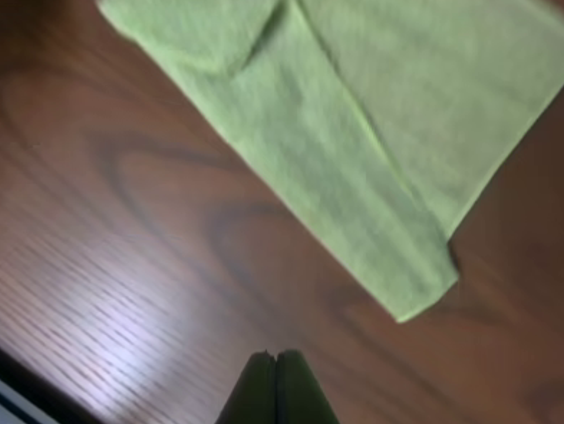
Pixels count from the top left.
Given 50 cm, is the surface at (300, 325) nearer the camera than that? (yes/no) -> Yes
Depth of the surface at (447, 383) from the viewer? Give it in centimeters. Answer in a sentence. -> The distance between the lens and the surface at (447, 383) is 29.9 cm.
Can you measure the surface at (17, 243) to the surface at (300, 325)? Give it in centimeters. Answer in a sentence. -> A string stretched from the surface at (17, 243) to the surface at (300, 325) would measure 21.3 cm.
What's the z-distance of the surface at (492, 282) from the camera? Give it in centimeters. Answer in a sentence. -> The camera sees the surface at (492, 282) at a depth of 30.2 cm.
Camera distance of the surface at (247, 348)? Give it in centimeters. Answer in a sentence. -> Along the camera's viewing axis, the surface at (247, 348) is 31.1 cm out.
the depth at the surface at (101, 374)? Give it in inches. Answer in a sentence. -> The depth of the surface at (101, 374) is 12.5 in.
